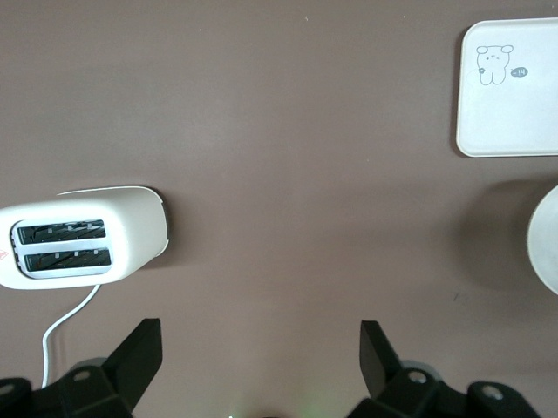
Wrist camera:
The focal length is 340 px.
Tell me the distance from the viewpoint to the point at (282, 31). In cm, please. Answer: 57.3cm
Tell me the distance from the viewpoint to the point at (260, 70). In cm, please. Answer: 58.5cm
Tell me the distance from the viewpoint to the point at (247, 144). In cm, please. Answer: 60.7cm
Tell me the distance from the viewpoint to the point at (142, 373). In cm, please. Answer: 13.4cm
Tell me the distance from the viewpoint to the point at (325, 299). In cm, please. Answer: 65.3cm
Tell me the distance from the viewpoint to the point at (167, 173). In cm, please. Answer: 62.0cm
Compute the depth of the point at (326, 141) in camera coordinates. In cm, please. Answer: 60.2cm
